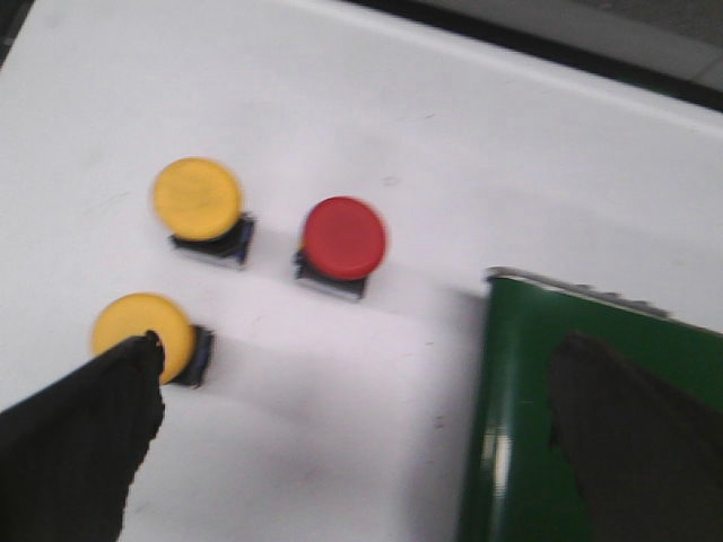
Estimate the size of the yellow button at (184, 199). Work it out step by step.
True size ≈ 3.6 cm
Endpoints: (154, 199), (241, 199)
Apparent size = 241 − 154 = 87 px
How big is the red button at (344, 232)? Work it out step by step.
True size ≈ 3.7 cm
Endpoints: (344, 197), (344, 279)
Apparent size = 279 − 197 = 82 px
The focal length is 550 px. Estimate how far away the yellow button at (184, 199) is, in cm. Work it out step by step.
Depth = focal length × true size ÷ apparent size = 550 × 3.6 ÷ 87 = 22.8 cm
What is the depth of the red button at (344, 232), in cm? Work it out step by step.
Depth = focal length × true size ÷ apparent size = 550 × 3.7 ÷ 82 = 24.8 cm
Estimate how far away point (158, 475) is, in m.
0.271
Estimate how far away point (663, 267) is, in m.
0.338
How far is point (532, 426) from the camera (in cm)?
23.3
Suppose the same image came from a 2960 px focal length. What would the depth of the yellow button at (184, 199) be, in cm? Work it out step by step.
Depth = focal length × true size ÷ apparent size = 2960 × 3.6 ÷ 87 = 122.5 cm
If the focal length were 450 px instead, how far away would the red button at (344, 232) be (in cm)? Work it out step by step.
Depth = focal length × true size ÷ apparent size = 450 × 3.7 ÷ 82 = 20.3 cm
